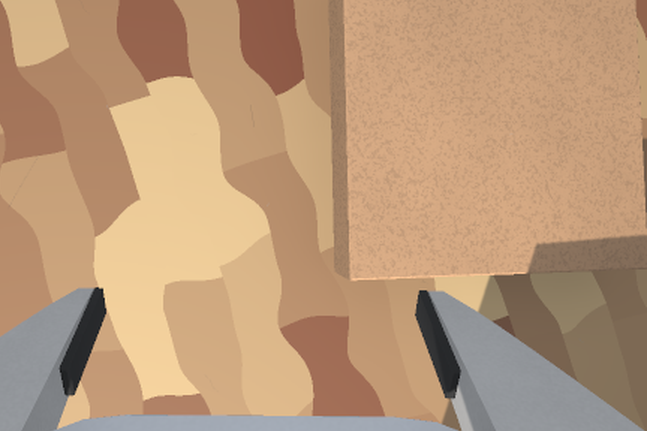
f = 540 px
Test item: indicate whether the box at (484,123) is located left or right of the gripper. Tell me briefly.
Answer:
Hmm, right.
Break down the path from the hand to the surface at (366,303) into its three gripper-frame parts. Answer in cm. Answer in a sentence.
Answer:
Shift 4.5 centimetres right, 6.4 centimetres down and 7.7 centimetres forward.
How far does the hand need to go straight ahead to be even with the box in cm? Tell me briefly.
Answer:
Roughly 9.6 centimetres.
